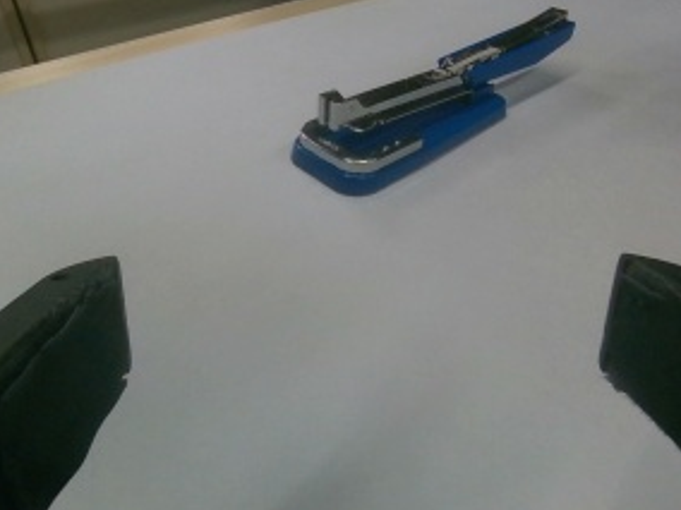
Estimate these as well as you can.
Q1. What distance is the spot at (562, 144) from the camera at? Tell me briefly.
A1. I'd estimate 299 mm.

Q2. Give me the range from the camera to the spot at (133, 300). Tell me briefly.
A2. Its depth is about 201 mm.

Q3. I'd like the distance from the camera to the spot at (416, 46). Tell me briefly.
A3. It's about 405 mm away.

Q4. Looking at this photo, what's the depth of the spot at (365, 85)? Tell me briefly.
A4. Maybe 353 mm.

Q5. Tell me the distance from the camera to the spot at (22, 219). Tell me briefly.
A5. Close to 237 mm.

